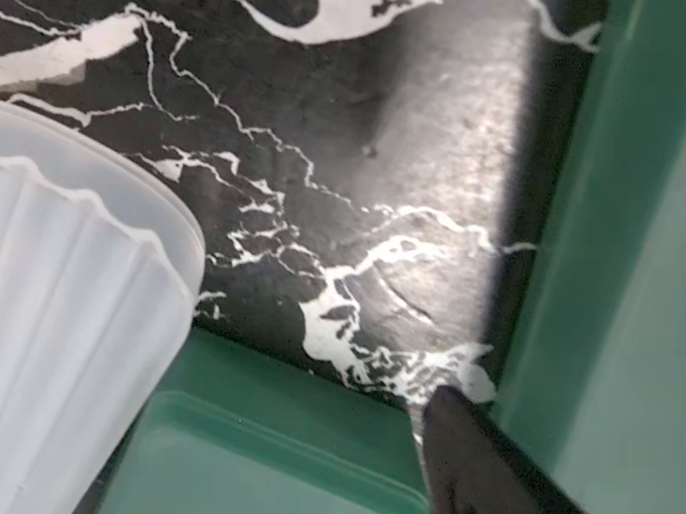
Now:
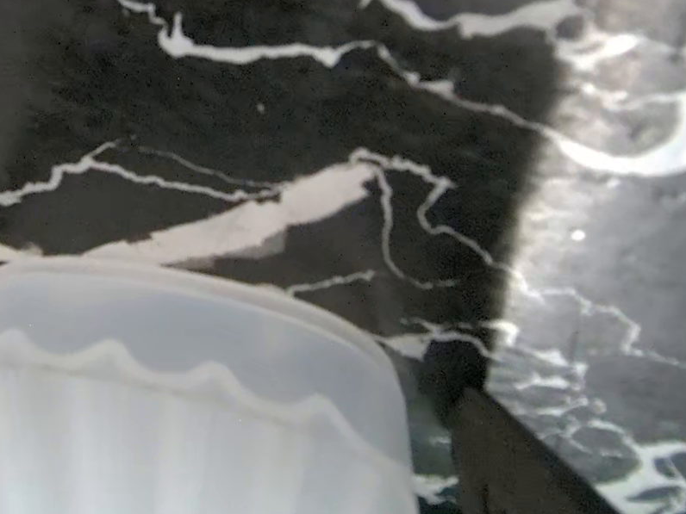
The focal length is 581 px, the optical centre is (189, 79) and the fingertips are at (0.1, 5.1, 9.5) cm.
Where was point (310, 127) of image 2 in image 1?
out of view
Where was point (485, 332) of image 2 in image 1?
[218, 161]
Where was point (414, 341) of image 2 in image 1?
[172, 165]
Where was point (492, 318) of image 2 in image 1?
[221, 150]
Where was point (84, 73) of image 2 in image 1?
out of view
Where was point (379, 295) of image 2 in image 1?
[147, 123]
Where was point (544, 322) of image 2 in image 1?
[254, 156]
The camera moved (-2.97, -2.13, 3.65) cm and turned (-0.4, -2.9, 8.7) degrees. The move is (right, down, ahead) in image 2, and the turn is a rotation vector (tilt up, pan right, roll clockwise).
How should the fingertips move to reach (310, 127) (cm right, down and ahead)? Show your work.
Same point in image 1: out of view, so can't triangulate
Depth ≈ 7.5 cm
Right of the camera = (x − centre x) × depth ÷ focal length = (310 − 189) × 7.5 ÷ 581 = 1.6 cm
Down from the camera = (y − centre y) × depth ÷ focal length = (127 − 79) × 7.5 ÷ 581 = 0.6 cm
From the fingertips = (right, down, depth) − fingertips = (1.6, 0.6, 7.5) − (0.1, 5.1, 9.5) = (1.5, -4.5, -2.0) cm
Between the fingers? no
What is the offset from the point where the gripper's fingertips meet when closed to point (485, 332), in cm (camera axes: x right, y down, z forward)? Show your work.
Same point in image 1: (218, 161)
Lens distortion: small
Without the rotation = (218, 161) rotated by (0.4, 2.9, -8.7) degrees = (259, 150)
Disparity in x = 259 − 485 = -226 px
Pixels from centre = 259 − 189 = 70 px
Depth = (focal length × move right − pixels from centre × move ahead) ÷ disparity = (581 × (-2.97) − 70 × 3.65) ÷ (-226) = (-1725.57 − 255.5) ÷ (-226) = -1981.07 ÷ (-226) = 8.8 cm
Right of the camera ≈ 4.5 cm
Down from the camera ≈ 3.6 cm
From the fingertips = (right, down, depth) − fingertips = (4.5, 3.6, 8.8) − (0.1, 5.1, 9.5) = (4.4, -1.5, -0.7) cm
Between the fingers? maybe
